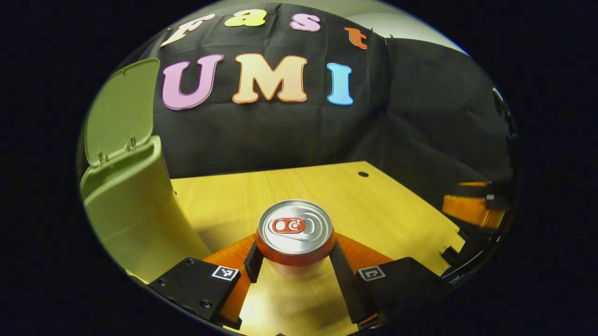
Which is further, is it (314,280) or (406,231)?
(406,231)

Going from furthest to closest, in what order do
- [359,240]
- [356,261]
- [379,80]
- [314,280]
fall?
[379,80], [359,240], [314,280], [356,261]

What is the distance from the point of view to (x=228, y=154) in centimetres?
59.9

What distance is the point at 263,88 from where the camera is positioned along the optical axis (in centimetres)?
52.2

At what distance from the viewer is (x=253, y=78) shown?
1.582 feet

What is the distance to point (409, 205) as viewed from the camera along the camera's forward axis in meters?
0.434

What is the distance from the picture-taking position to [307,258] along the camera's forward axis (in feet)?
0.274

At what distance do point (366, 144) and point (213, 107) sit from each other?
2.491 ft

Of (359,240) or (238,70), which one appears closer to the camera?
(359,240)

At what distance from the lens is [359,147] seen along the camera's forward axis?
715 mm

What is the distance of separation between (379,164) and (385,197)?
297 millimetres

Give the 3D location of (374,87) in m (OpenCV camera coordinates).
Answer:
(0.398, -0.489, 0.588)

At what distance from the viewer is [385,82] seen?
22.48 inches

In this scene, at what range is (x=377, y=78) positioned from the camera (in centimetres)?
55.6

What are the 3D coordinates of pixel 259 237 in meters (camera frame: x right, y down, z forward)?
(-0.030, 0.058, 0.098)

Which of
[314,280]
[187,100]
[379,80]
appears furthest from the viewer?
[379,80]

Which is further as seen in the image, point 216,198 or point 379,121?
point 379,121

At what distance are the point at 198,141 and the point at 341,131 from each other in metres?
0.660

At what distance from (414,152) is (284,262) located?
0.844 m

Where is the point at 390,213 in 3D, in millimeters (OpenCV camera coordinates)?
(301, 165, 398)

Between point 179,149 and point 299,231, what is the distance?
0.681 m

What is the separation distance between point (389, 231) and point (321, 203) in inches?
9.18

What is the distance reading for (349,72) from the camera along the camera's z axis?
544 millimetres
